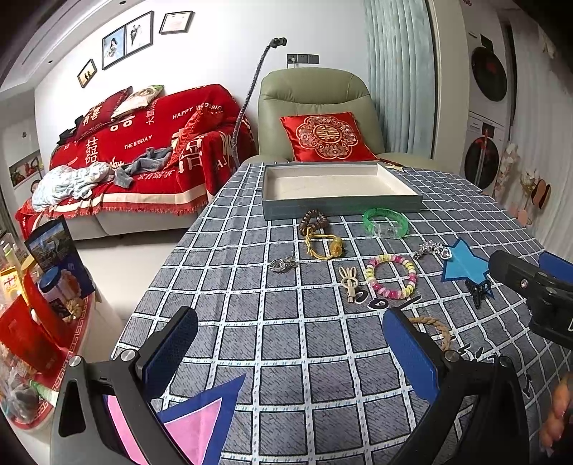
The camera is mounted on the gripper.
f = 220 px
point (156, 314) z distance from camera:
0.204m.
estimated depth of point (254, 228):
0.341m.
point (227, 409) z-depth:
0.130m.
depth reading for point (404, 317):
0.091m.
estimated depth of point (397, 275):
0.239m.
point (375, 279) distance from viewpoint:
0.237m.
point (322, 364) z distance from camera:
0.161m.
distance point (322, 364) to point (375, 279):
0.120m.
